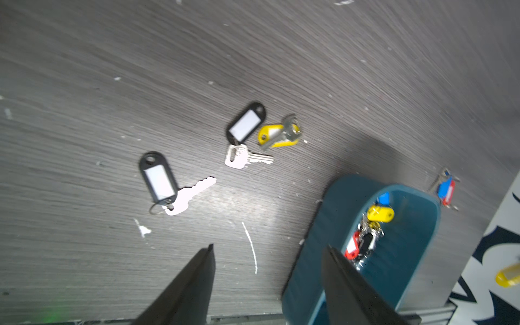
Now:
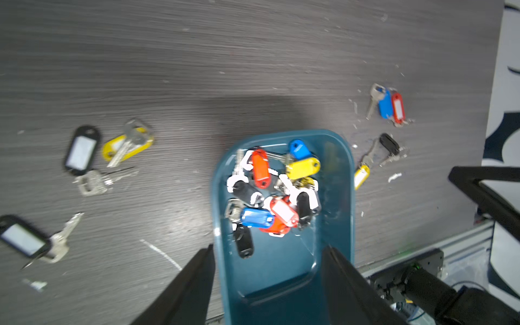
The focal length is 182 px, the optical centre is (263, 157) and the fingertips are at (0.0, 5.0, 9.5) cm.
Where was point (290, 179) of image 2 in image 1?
[368, 219]
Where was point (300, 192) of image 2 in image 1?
[368, 233]
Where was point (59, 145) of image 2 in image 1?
[232, 109]
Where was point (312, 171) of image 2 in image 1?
[384, 219]
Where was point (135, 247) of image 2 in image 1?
[234, 227]
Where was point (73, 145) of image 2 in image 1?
[243, 115]
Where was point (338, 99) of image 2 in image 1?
[420, 167]
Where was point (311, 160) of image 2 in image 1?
[389, 210]
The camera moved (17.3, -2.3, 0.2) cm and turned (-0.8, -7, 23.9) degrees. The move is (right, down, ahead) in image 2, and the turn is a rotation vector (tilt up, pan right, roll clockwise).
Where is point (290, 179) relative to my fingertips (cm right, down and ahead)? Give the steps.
Same point in image 1: (368, 219)
Lens distortion: small
With the camera's turn undone = (368, 219) rotated by (0.8, 7, -23.9) degrees = (417, 165)
Parallax in x = 417 - 290 = 127 px
Pixels from centre = 417 - 263 = 154 px
Depth = (focal length * move right - pixels from centre * move ahead) / parallax = (182 * 17.3 - 154 * 0.2) / 127 = (3148.6 - 30.8) / 127 = 3117.8 / 127 = 24.5 cm
Right of the camera ≈ 3.7 cm
Down from the camera ≈ 2.8 cm
Offset = (right, down, depth) - fingertips = (3.7, 2.8, 24.5) - (0.0, 5.0, 9.5) = (3.7, -2.2, 15.0) cm
Between the fingers? no
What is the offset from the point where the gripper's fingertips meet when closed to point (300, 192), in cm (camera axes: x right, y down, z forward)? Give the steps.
Same point in image 1: (368, 233)
Lens distortion: small
With the camera's turn undone = (368, 233) rotated by (0.8, 7, -23.9) degrees = (423, 179)
Parallax in x = 423 - 300 = 123 px
Pixels from centre = 423 - 263 = 160 px
Depth = (focal length * move right - pixels from centre * move ahead) / parallax = (182 * 17.3 - 160 * 0.2) / 123 = (3148.6 - 32) / 123 = 3116.6 / 123 = 25.3 cm
Right of the camera ≈ 5.2 cm
Down from the camera ≈ 4.6 cm
Offset = (right, down, depth) - fingertips = (5.2, 4.6, 25.3) - (0.0, 5.0, 9.5) = (5.2, -0.4, 15.8) cm
Between the fingers? no
